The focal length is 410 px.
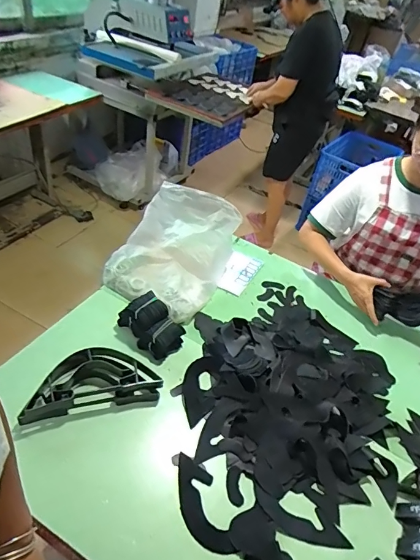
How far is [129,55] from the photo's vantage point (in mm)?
1820

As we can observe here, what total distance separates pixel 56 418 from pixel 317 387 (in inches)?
23.30

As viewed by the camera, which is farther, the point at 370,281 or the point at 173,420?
the point at 370,281

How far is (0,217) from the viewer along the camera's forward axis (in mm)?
2014

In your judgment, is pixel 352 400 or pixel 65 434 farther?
pixel 352 400

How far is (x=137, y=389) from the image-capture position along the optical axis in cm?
88.1

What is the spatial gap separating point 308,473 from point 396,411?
0.326 meters

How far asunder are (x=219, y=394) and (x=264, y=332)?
233 millimetres

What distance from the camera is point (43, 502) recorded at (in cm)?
74.1

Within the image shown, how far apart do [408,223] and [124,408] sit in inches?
37.17

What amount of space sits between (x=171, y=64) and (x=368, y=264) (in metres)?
1.439

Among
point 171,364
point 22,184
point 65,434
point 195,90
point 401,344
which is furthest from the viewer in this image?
point 195,90

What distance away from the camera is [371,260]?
1282mm

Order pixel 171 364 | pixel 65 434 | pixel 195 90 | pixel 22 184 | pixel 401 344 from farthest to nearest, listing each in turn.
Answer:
pixel 195 90, pixel 22 184, pixel 401 344, pixel 171 364, pixel 65 434

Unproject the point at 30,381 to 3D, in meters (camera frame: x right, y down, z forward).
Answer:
(-0.399, 0.226, 0.902)

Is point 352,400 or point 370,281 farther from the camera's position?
point 370,281

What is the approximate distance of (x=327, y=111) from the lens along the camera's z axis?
7.257ft

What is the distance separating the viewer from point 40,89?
1638mm

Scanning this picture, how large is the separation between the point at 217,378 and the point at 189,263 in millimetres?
375

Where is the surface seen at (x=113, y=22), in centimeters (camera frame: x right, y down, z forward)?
(-47.0, -124.7, 199.2)

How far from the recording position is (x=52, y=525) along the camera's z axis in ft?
2.364

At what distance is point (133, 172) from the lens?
2670 mm

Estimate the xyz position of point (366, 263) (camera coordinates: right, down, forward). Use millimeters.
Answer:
(500, -52, 1302)
